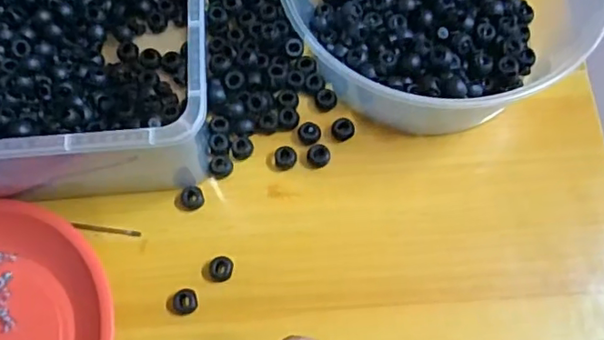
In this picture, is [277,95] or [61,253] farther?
[277,95]

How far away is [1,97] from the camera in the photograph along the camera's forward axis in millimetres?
429

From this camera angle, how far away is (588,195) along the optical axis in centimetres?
42.8

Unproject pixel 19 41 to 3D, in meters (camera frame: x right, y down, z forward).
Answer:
(-0.226, -0.103, 0.459)

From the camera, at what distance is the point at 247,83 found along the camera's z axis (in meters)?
0.46

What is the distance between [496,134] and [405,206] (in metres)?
0.09

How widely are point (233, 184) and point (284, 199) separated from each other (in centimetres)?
4.1

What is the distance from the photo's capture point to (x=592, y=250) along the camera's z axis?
0.42 metres

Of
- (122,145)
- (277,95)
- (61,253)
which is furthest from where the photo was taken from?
(277,95)

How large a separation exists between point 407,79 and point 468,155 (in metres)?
0.08

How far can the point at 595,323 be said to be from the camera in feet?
1.32

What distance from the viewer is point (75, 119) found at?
0.42m

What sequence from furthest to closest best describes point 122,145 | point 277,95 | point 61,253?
point 277,95 > point 61,253 > point 122,145

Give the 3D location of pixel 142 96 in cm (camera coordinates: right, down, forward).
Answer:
(-12.5, -5.7, 45.0)

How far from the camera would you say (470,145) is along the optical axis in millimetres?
449

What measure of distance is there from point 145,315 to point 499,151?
29.1 centimetres

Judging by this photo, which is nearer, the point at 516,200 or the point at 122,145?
the point at 122,145

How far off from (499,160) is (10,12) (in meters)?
0.41

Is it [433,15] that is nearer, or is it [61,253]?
[61,253]

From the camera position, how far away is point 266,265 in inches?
16.74

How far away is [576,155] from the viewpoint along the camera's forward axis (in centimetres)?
44.0

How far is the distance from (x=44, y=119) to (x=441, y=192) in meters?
0.31

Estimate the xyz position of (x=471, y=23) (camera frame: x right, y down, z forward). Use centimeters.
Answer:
(13.3, -11.5, 45.1)
